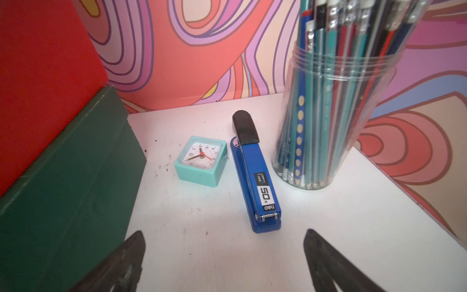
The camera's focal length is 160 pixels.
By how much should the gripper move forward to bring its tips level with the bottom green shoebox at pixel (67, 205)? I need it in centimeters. 2.0 cm.
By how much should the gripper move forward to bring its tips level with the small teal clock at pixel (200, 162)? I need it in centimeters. 12.6 cm.
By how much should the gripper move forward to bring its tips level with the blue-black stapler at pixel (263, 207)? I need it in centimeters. 6.0 cm.
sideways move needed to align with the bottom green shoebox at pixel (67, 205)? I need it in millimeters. Left 110 mm.
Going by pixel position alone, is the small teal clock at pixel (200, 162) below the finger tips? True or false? False.
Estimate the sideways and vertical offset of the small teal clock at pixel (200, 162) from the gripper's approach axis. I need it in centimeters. Left 3.6 cm and down 3.0 cm.
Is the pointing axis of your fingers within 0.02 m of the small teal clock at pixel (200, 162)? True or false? False.
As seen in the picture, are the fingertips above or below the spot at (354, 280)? Above.
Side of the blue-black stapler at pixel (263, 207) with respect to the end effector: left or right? Right.
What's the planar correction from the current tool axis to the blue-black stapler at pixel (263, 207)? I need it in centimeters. Right 3.7 cm and down 3.9 cm.
